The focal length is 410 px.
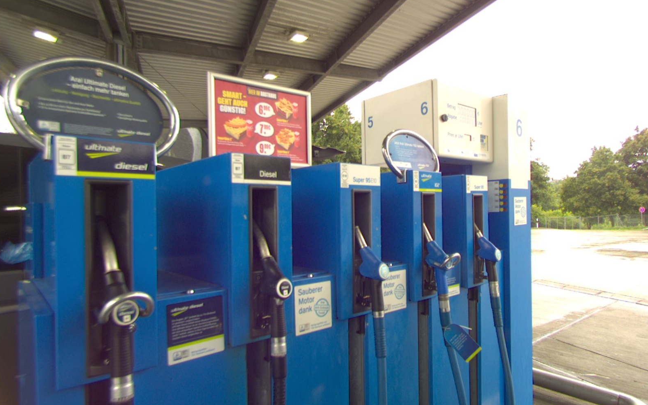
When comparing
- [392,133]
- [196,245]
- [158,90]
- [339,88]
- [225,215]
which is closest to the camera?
[158,90]

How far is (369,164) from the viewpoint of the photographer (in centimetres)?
155

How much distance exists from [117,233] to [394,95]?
1.39 meters

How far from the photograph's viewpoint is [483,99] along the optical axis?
2.01 metres

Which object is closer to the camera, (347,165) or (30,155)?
(347,165)

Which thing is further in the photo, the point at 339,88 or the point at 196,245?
the point at 196,245

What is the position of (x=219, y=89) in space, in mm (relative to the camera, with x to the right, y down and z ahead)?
(-376, -394, 1500)

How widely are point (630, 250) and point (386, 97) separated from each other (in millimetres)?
18874

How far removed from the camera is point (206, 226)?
7.02 feet

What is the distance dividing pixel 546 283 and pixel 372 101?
811cm

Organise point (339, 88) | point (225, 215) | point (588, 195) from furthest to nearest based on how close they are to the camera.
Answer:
1. point (588, 195)
2. point (225, 215)
3. point (339, 88)

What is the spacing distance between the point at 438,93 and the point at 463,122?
35cm

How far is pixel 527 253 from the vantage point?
561 inches

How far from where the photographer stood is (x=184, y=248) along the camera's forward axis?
2380 mm

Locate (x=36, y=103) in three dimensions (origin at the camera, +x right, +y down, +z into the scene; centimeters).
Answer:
(-926, -309, 1365)

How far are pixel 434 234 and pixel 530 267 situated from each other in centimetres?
1633

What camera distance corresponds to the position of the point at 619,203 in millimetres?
49702

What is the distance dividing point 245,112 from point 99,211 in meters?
0.61

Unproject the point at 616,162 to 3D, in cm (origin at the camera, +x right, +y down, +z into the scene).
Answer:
(3502, -457, 4711)

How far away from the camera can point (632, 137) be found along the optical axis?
51.8 meters

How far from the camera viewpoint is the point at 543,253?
1430 centimetres

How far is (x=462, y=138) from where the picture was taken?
6.79 ft

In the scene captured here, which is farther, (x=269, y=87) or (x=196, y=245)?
(x=196, y=245)
